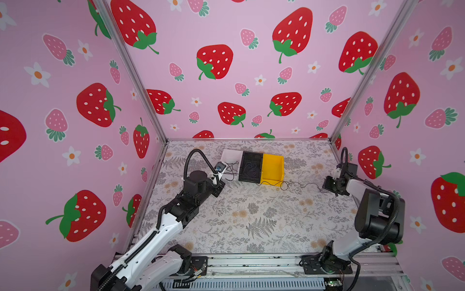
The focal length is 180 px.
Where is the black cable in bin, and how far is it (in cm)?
(248, 170), 106.3 cm
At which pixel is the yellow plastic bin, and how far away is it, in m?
(273, 174), 1.044 m
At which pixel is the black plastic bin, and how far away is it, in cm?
(251, 163), 106.7 cm
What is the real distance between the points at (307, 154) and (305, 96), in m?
0.364
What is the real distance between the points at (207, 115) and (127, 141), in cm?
47.0
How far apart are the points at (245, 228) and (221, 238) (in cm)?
12.2
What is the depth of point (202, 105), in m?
1.071
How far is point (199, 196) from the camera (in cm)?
60.3
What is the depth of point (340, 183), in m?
0.728
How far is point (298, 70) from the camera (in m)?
0.921
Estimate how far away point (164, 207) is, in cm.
54.4
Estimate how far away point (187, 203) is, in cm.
58.3
